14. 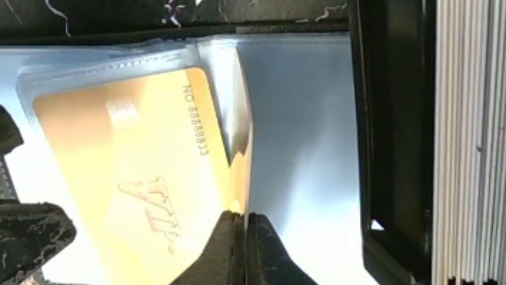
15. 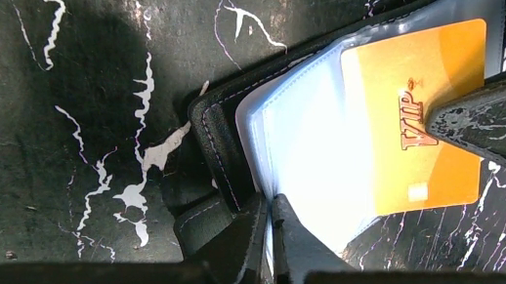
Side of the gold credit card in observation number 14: left.
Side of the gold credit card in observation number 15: right.
